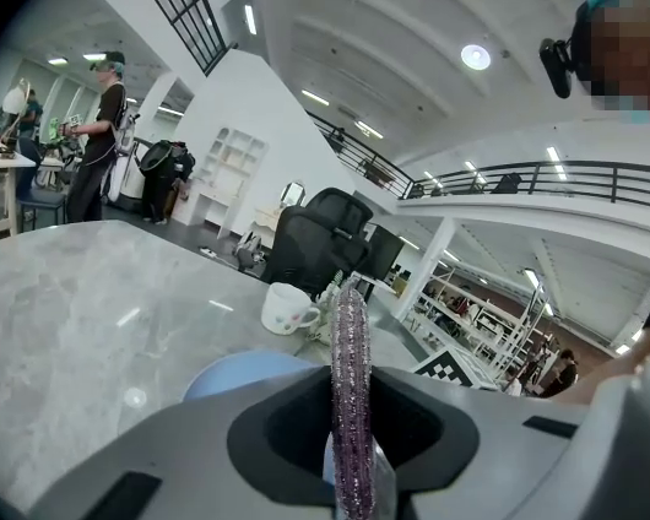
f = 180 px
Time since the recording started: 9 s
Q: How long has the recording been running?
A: 9 seconds
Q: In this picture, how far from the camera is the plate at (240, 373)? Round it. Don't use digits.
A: Twenty-four centimetres.
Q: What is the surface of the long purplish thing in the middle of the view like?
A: Glittery and sparkly
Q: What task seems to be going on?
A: Handling tableware on a table
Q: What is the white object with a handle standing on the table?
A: It is a mug.
